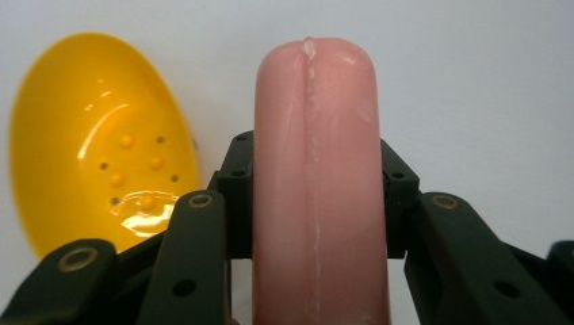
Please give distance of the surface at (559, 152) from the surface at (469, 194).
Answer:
2.9 in
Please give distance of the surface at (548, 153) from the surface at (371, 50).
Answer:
5.4 in
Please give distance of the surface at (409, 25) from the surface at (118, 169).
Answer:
8.6 in
